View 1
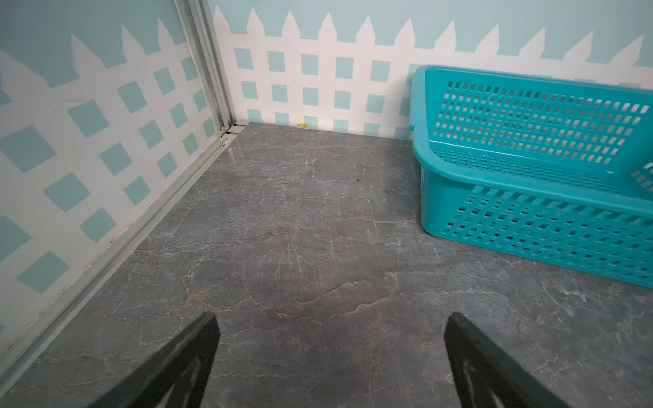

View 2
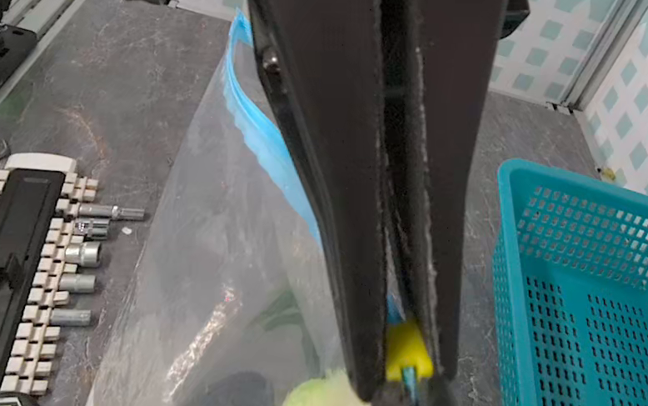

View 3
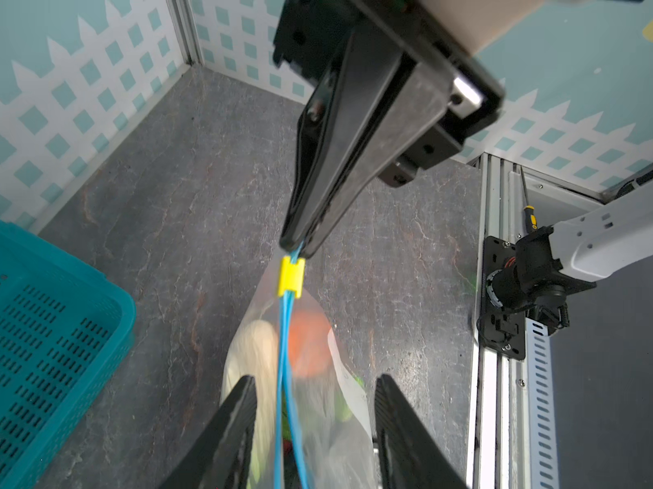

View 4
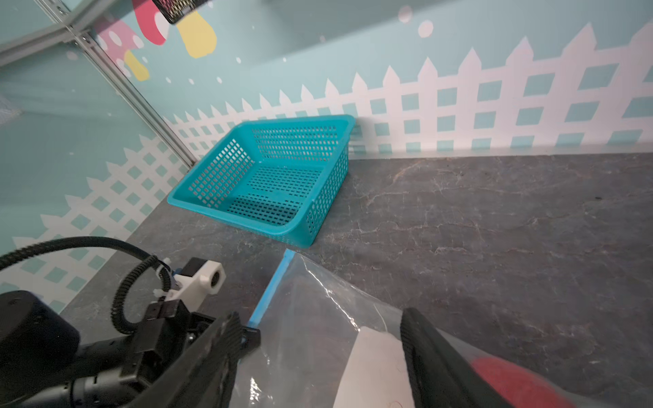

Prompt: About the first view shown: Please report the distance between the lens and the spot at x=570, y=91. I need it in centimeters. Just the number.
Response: 31.3

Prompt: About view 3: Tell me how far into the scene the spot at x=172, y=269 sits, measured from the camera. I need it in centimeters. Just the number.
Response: 42.2

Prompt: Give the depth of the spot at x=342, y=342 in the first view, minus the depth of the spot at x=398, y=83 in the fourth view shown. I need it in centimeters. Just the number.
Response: -23.1

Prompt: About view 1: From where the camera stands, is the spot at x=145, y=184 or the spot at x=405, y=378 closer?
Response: spot at x=405, y=378

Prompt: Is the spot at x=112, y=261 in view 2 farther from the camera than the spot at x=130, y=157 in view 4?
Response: no

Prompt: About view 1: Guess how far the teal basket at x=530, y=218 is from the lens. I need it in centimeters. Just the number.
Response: 19.0

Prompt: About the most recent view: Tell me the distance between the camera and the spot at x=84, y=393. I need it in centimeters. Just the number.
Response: 18.6

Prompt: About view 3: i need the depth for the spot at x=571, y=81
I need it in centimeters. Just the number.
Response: 48.1

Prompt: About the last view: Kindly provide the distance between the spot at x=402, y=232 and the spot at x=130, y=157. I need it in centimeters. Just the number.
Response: 81.3

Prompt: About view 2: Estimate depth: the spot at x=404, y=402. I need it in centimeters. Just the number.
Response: 9.1

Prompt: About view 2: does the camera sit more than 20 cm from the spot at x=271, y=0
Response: no

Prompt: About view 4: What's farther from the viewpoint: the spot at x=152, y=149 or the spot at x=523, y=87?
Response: spot at x=152, y=149

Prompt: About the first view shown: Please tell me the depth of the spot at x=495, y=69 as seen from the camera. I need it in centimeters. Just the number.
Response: 35.2

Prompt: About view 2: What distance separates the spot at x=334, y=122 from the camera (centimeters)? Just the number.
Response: 9.3

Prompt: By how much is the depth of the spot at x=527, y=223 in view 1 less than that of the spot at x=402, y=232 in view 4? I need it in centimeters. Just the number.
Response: 16.3

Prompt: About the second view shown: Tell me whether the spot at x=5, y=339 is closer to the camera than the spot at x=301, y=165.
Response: no

